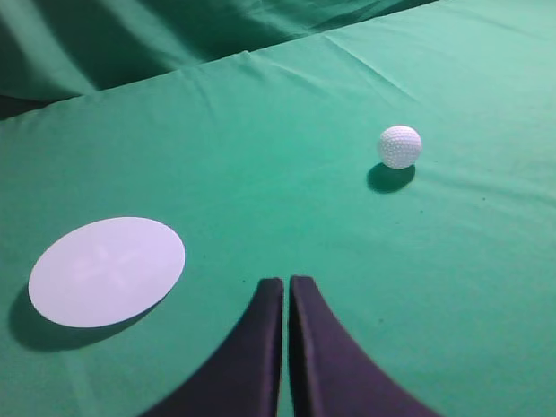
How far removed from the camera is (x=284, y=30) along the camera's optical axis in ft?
2.414

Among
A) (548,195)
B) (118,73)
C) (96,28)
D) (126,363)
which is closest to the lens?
(126,363)

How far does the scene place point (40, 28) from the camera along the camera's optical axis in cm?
61.4

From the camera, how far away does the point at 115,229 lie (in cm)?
39.2

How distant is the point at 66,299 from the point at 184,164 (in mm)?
193

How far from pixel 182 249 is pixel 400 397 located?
0.318 m

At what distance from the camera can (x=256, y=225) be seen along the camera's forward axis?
0.384 meters

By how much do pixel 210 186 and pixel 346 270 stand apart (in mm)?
174

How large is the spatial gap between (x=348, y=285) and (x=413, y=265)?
51mm

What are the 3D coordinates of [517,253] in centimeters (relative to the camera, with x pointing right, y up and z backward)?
(17.3, -3.2, -32.1)

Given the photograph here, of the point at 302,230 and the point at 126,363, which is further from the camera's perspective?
the point at 302,230

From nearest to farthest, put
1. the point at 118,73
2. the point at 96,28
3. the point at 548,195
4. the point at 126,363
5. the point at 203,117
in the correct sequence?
the point at 126,363 → the point at 548,195 → the point at 203,117 → the point at 96,28 → the point at 118,73

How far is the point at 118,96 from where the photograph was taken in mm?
647

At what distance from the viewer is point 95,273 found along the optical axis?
35.4 centimetres

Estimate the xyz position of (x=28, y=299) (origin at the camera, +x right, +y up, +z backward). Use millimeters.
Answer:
(-198, -72, -356)

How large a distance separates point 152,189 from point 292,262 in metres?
0.184

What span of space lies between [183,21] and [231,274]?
1.625 ft

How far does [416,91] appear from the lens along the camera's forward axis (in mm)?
529

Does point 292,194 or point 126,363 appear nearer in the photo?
point 126,363

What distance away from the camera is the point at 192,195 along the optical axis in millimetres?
432

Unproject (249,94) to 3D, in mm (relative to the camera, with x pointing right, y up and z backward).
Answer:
(-38, 154, -591)

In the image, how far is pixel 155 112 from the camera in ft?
1.933

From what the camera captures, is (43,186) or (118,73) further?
(118,73)
